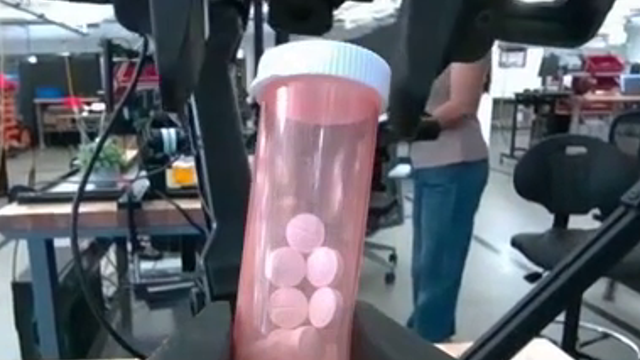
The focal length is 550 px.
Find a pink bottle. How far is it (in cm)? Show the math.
Pixel: (320, 88)
Opposite edges: (249, 209), (365, 225)
Size in pixels = sqrt((365 - 249)**2 + (225 - 209)**2) = 117 px
Real size ~ 2.4 cm
Depth = focal length * real size / size in pixels = 550 * 2.4 / 117 = 11.3 cm
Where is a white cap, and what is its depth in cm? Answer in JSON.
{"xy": [308, 58], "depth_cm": 11.5}
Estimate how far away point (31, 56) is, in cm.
470.6
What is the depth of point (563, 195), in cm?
200.2
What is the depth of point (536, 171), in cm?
205.4
